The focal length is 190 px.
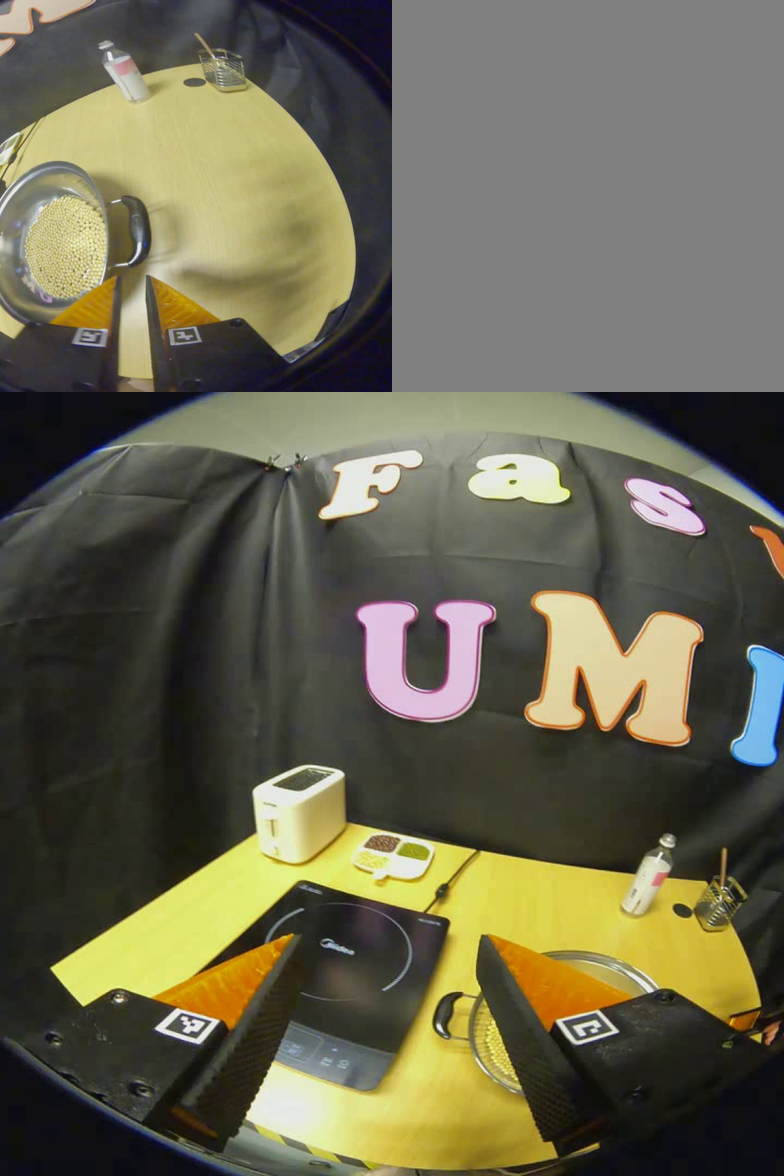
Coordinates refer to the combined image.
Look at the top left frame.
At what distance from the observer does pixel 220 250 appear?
22.8 centimetres

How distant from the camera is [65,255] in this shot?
218 mm

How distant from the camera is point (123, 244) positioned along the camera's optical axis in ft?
0.748

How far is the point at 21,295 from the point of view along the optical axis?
15.5cm

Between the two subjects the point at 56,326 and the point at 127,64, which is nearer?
the point at 56,326

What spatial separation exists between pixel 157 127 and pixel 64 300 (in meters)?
0.381

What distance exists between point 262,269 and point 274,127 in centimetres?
26.8

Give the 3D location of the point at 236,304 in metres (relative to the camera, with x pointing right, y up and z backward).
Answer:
(0.066, -0.150, -0.197)

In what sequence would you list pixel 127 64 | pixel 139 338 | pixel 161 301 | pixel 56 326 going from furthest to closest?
pixel 127 64 > pixel 139 338 > pixel 161 301 > pixel 56 326

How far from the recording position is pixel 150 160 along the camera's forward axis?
29.1cm

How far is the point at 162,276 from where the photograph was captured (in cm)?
21.5

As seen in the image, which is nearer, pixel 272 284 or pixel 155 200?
pixel 272 284

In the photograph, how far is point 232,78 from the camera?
31.7cm

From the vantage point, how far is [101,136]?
33.0cm

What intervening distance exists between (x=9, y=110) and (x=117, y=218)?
2.056 ft

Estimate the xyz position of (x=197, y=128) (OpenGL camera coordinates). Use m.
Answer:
(0.011, 0.136, -0.315)

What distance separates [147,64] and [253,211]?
1.731 ft
